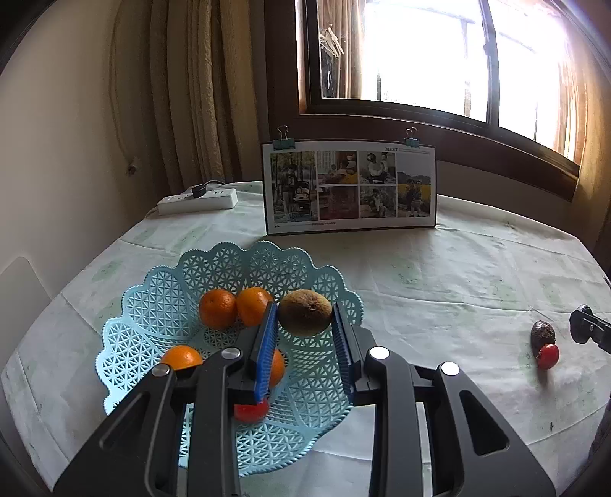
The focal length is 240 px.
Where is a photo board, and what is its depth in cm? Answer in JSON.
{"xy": [349, 191], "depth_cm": 34.8}
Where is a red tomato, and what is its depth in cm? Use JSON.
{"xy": [250, 411], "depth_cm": 12.8}
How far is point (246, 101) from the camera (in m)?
0.623
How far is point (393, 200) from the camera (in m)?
0.355
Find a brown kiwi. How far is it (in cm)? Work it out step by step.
Location: (305, 312)
Endpoints: (277, 313), (332, 313)
Apparent size = 332 - 277 = 55 px
True size ≈ 2.7 cm
Distance from the camera = focal length · true size / apparent size = 240 · 2.7 / 55 = 11.8 cm
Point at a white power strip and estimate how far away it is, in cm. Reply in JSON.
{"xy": [199, 199], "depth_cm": 44.7}
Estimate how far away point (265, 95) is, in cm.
67.6
